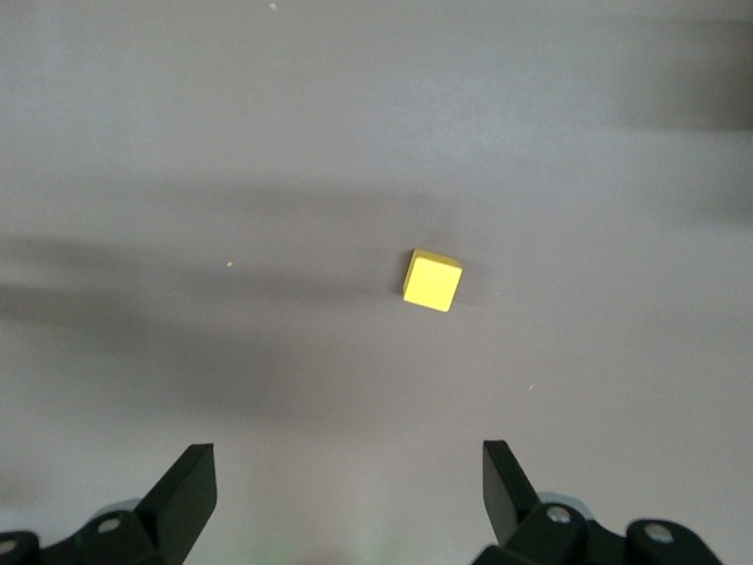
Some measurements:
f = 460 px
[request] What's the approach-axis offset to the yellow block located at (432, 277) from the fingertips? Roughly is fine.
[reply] Roughly 12 in.
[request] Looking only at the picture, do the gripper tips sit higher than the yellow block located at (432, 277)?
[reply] No.
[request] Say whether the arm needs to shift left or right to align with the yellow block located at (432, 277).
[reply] My answer: right.
